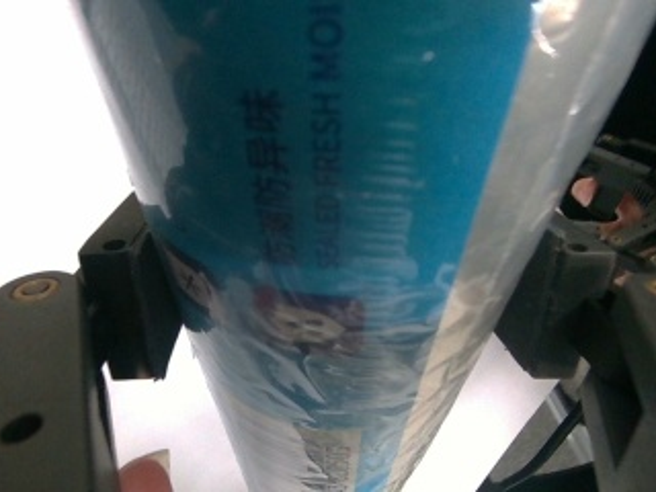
Q: Can you tell how far the tube at pixel (351, 236) is from the camera?
A: I'd say 5.9 cm.
Q: Need to know the nearer one: pixel (64, 197) or pixel (556, 288).
A: Going with pixel (556, 288).
Q: Distance, pixel (556, 288) to the tube at pixel (351, 236)?
A: It's about 4.8 cm.
Q: Now find how far pixel (13, 162) is from pixel (64, 197).
A: I get 3.4 cm.
Q: Roughly how far is pixel (583, 275) from pixel (292, 361) in the actual scene?
A: Best guess: 5.5 cm.
